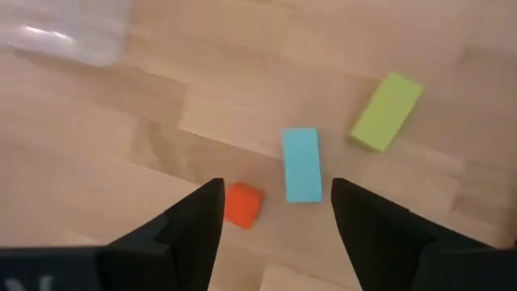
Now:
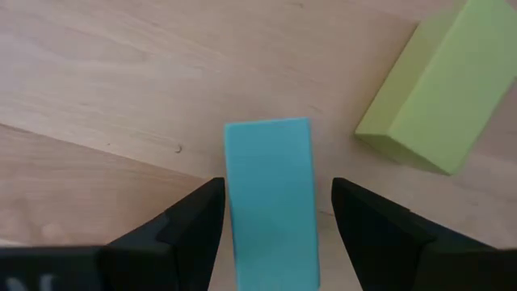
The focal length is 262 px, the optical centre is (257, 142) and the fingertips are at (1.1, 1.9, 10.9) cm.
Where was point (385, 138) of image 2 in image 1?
[354, 136]
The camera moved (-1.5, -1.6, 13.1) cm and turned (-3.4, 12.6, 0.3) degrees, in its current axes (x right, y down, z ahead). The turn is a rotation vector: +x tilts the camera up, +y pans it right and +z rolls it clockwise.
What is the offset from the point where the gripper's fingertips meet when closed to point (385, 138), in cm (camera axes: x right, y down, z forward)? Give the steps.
Same point in image 1: (354, 136)
Lens distortion: small
Corrected for the turn = (354, 136) rotated by (3.4, -12.6, -0.3) degrees = (293, 121)
Disparity in x = 293 − 385 = -92 px
Pixels from centre = 293 − 257 = 36 px
Depth = (focal length × move right − pixels from centre × move ahead) / disparity = (262 × (-1.5) − 36 × 13.1) / (-92) = (-393 − 471.6) / (-92) = -864.6 / (-92) = 9.4 cm
Right of the camera = (x − centre x) × depth / focal length = (385 − 257) × 9.4 / 262 = 4.6 cm
Down from the camera = (y − centre y) × depth / focal length = (138 − 142) × 9.4 / 262 = -0.1 cm
From the fingertips = (right, down, depth) − fingertips = (4.6, -0.1, 9.4) − (1.1, 1.9, 10.9) = (3.5, -2.0, -1.5) cm
Between the fingers? no
